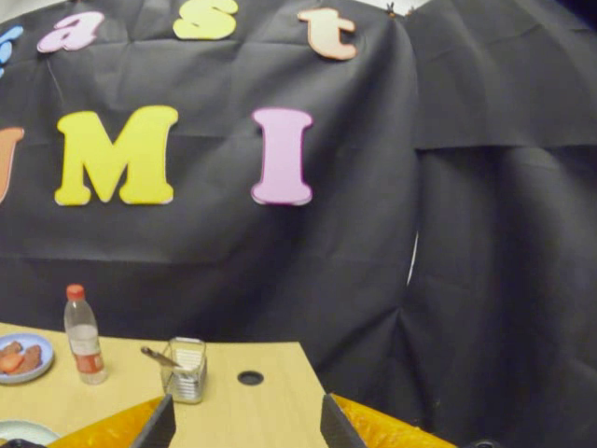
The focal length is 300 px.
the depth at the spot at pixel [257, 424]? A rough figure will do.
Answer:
15 in.
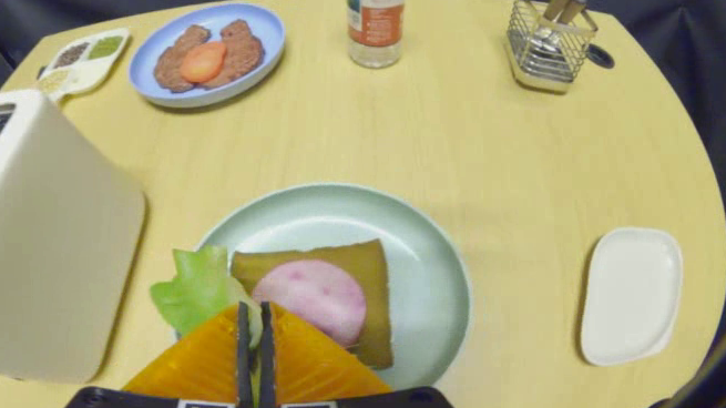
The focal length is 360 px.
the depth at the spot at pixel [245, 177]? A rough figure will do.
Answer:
12 in.
